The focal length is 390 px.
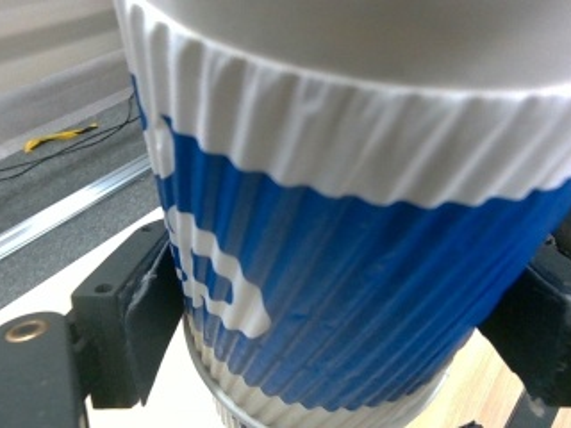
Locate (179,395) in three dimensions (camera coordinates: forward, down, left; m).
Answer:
(0.388, 0.183, 0.107)

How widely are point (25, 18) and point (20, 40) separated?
2.92 inches

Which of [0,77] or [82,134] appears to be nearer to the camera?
[0,77]

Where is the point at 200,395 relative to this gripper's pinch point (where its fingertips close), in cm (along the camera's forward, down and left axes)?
(27.7, 17.6, 9.6)

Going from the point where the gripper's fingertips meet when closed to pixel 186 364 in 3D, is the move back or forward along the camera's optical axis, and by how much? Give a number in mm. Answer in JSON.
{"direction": "forward", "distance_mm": 295}

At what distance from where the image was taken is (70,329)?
6.5cm

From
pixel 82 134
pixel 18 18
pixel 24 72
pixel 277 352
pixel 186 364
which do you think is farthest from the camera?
pixel 82 134

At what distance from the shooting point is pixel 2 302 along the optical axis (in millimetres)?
1085

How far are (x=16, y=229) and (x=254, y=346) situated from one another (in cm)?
144.8

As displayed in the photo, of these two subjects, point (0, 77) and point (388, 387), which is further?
point (0, 77)

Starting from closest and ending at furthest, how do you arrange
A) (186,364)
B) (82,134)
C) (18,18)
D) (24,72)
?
(186,364) < (18,18) < (24,72) < (82,134)

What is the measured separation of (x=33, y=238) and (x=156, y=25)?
1.43 metres

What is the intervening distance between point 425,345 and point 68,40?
1771 mm

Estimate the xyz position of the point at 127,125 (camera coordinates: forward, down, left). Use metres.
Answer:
(1.662, -0.380, 0.680)

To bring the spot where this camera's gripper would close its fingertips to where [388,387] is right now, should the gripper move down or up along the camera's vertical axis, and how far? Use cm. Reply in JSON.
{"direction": "down", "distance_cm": 2.6}

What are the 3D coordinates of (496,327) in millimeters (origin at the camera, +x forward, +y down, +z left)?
(83, 24, -45)

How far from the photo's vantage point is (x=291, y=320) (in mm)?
61

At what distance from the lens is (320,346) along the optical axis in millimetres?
64

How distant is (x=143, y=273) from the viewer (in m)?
0.07

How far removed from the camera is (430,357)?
0.229ft

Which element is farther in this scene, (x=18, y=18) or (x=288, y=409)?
(x=18, y=18)

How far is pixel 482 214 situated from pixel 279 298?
30 mm

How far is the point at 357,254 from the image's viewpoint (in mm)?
50

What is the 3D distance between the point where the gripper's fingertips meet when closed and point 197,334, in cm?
4.7

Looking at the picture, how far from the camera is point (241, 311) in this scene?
2.50 inches

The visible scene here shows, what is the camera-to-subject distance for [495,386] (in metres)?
0.43

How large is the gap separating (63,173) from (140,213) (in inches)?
13.97
